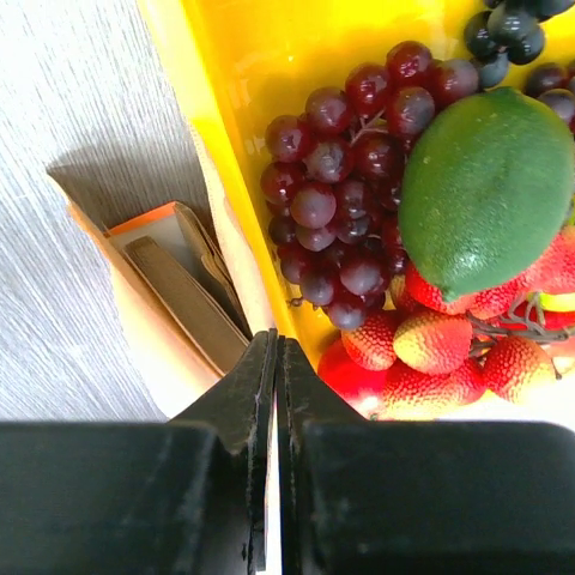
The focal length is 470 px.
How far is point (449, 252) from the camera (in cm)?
17.9
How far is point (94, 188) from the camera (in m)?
0.244
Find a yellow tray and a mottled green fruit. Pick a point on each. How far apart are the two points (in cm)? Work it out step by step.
Yellow tray: pixel (246, 60), depth: about 20.8 cm
Mottled green fruit: pixel (488, 192), depth: about 16.9 cm
Gap across the image: about 11.3 cm
Depth gap = 20.8 - 16.9 = 3.9 cm
Distance = sqrt(gap across the image^2 + depth gap^2) = sqrt(11.3^2 + 3.9^2) = 12.0 cm
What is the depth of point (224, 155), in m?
0.175
